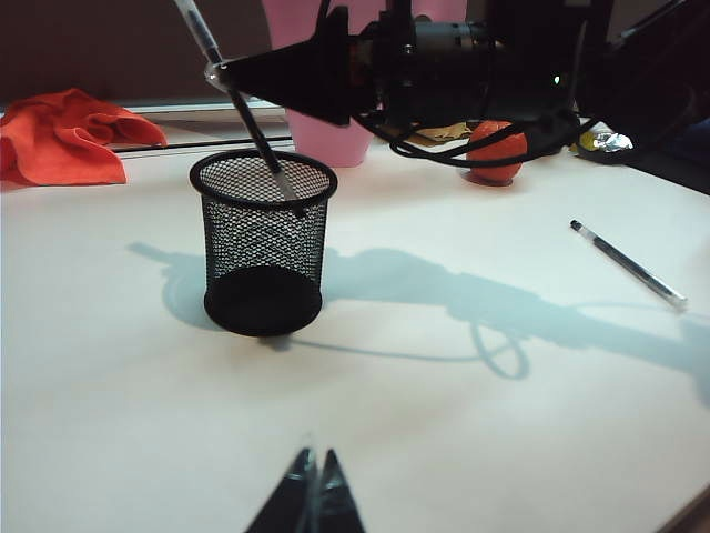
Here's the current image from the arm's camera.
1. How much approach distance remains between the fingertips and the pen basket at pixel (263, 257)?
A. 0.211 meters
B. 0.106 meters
A.
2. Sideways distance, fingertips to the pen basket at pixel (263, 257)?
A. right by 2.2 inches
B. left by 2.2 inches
B.
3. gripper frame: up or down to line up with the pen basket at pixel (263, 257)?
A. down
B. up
A.
